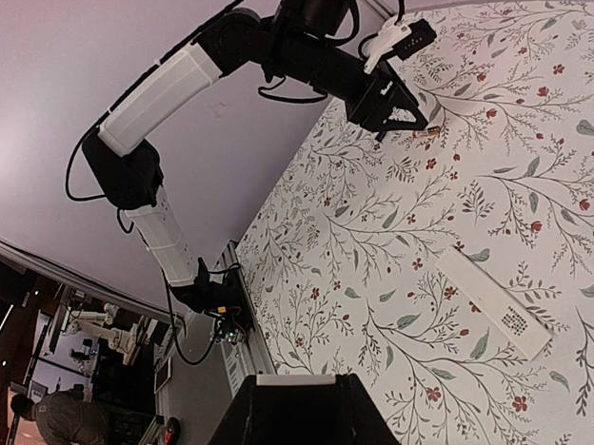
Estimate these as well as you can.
> How far is the thin flat white plastic cover at (x=494, y=301) from pixel (x=119, y=335)?
Options: 64 centimetres | 98 centimetres | 148 centimetres | 225 centimetres
148 centimetres
> Figure out whether pixel (x=119, y=335) or the thin flat white plastic cover at (x=494, y=301) is nearer the camera.
Options: the thin flat white plastic cover at (x=494, y=301) | pixel (x=119, y=335)
the thin flat white plastic cover at (x=494, y=301)
> Checking: how far is pixel (x=394, y=317) from my camera right now?
Options: 130 centimetres | 84 centimetres | 35 centimetres | 54 centimetres
35 centimetres
> How far into the scene is pixel (x=463, y=141), counting from the camera?
Options: 36 centimetres | 17 centimetres
36 centimetres
